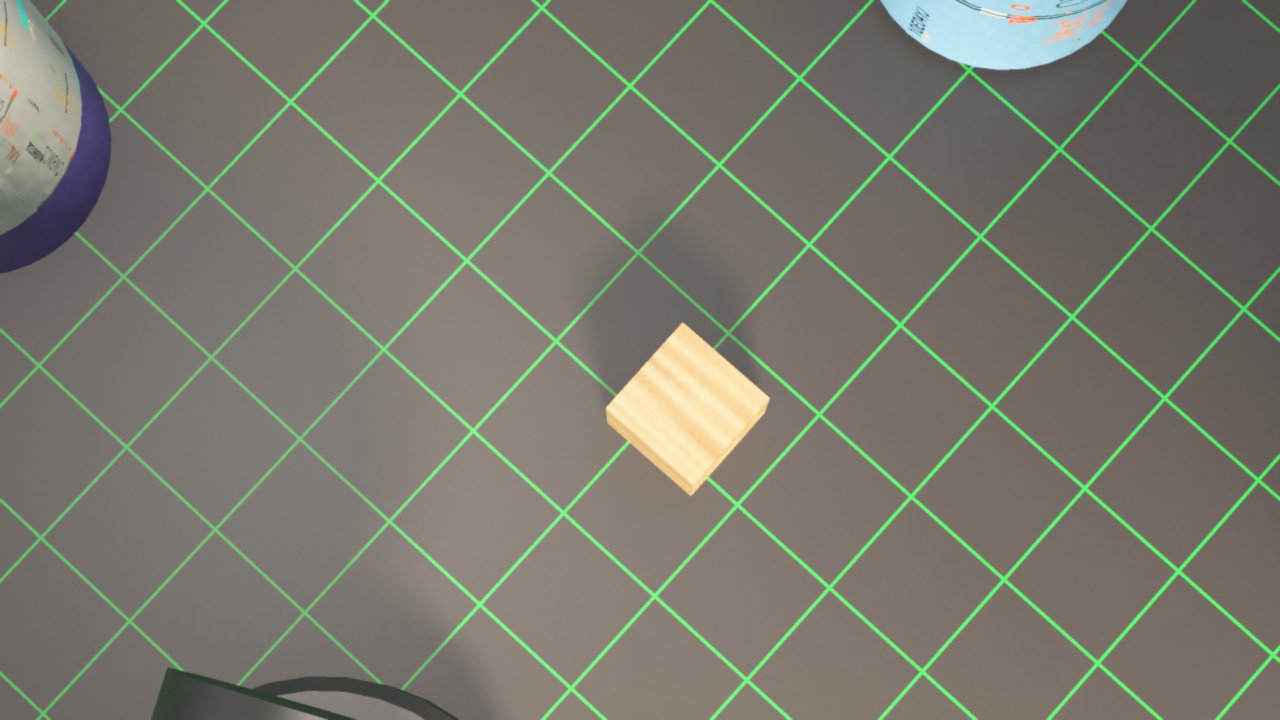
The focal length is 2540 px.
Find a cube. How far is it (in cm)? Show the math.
Location: (686, 409)
Edge pixels: (645, 455), (727, 362)
Size in pixels = sqrt((727 - 645)**2 + (455 - 362)**2) = 124 px
Physical size ~ 3.5 cm
Distance = focal length * physical size / size in pixels = 2540 * 3.5 / 124 = 71.7 cm
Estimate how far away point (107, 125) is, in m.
0.737
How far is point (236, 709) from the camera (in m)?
0.579
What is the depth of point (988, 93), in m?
0.742
